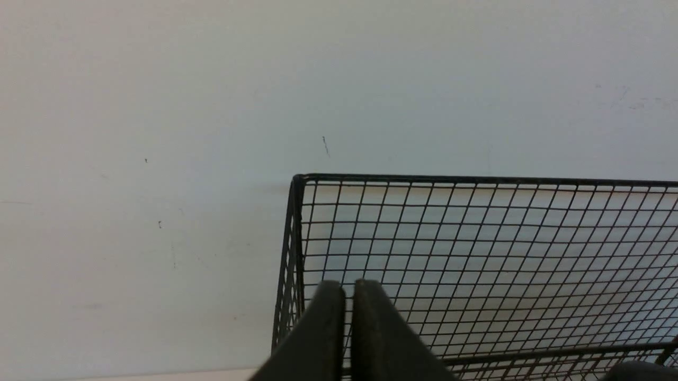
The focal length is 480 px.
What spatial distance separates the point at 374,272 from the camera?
36.9 cm

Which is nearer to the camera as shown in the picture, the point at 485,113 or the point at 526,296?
the point at 485,113

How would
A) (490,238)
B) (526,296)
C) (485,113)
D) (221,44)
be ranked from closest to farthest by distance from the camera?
(221,44) → (485,113) → (490,238) → (526,296)

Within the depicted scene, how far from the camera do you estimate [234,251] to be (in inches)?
13.22

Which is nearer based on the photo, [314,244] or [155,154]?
[155,154]

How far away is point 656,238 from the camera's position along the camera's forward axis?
0.375 m

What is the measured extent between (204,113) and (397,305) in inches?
8.80

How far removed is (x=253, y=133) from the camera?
284 millimetres

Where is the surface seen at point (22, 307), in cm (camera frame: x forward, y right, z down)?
(33.6, -22.4, 7.8)

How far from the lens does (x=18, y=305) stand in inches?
13.16

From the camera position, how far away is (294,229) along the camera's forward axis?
0.251m

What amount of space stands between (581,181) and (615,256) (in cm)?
15.2

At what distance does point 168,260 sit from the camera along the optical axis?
0.330m

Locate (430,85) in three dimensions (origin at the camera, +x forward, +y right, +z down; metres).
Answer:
(0.286, 0.053, -0.067)

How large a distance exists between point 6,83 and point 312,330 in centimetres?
24.2

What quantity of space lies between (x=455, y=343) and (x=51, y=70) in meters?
0.376

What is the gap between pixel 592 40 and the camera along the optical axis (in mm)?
288

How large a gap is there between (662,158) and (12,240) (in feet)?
1.484

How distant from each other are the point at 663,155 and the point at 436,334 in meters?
0.222

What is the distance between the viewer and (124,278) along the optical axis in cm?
33.3

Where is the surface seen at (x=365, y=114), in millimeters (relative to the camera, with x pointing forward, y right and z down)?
(290, 14, -50)

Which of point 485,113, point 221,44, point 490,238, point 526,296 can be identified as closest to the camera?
point 221,44

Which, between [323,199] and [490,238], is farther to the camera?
[490,238]
